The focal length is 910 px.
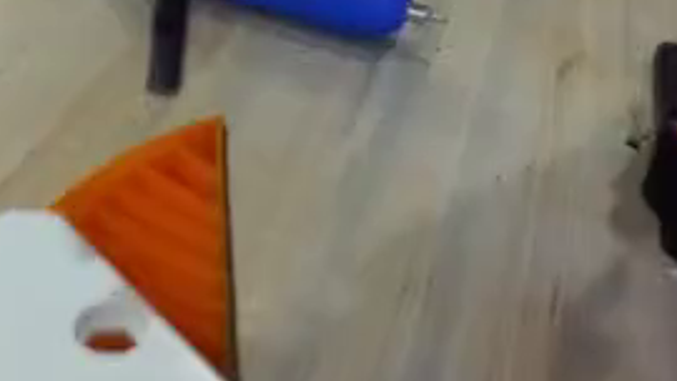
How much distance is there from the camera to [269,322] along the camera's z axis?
373 millimetres

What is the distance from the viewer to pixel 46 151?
1.396 feet

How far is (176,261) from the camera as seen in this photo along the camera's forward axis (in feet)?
0.489

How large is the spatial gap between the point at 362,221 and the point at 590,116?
0.175 meters

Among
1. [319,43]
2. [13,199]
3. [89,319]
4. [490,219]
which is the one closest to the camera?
[89,319]

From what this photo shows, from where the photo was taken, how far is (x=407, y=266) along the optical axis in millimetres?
412

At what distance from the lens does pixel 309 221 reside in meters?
0.423

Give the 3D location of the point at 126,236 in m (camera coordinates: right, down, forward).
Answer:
(-0.036, 0.008, 0.153)

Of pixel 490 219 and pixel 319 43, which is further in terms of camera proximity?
pixel 319 43

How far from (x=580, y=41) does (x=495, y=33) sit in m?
0.055

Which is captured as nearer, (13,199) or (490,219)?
(13,199)

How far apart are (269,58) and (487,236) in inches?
6.57

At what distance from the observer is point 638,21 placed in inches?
24.99

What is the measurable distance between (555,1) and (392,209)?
0.272 metres

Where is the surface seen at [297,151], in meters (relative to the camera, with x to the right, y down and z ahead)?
(-0.021, -0.020, 0.460)

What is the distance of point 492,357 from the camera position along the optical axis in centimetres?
38.2

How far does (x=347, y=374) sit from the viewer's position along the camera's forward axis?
36.1 cm

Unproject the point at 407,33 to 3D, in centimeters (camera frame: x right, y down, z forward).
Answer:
(4.2, -9.8, 57.2)

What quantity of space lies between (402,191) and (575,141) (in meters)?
0.117

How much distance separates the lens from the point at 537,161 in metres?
0.492

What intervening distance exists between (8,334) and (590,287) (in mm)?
336

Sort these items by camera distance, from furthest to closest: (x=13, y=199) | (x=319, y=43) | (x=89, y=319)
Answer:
(x=319, y=43), (x=13, y=199), (x=89, y=319)
